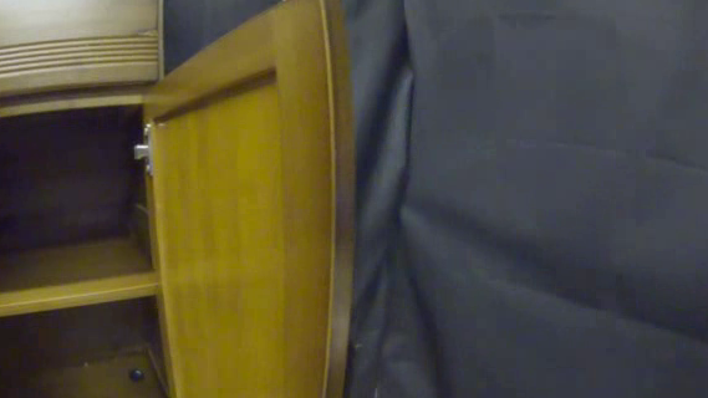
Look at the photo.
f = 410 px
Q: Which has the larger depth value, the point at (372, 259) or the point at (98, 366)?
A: the point at (372, 259)
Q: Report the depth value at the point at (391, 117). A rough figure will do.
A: 104 cm
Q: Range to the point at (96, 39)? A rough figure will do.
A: 30 cm
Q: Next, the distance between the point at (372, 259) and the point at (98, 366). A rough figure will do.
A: 72 cm
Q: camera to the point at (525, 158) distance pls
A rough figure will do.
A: 82 cm
